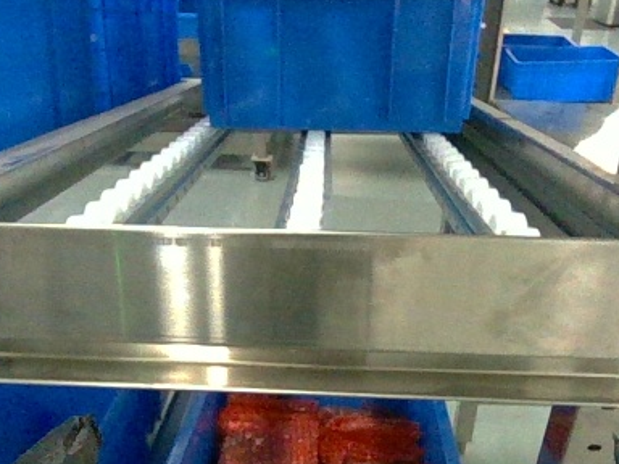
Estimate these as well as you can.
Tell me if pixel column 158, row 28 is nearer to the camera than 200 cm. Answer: Yes
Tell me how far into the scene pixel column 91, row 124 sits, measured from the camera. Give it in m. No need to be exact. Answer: I'd estimate 0.68 m.
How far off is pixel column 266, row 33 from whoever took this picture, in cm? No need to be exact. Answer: 78 cm or so.
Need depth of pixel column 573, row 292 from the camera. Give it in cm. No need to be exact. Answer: About 34 cm.
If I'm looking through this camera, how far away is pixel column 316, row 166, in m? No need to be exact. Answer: About 0.62 m.
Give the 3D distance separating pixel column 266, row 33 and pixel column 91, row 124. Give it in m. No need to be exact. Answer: About 0.24 m.
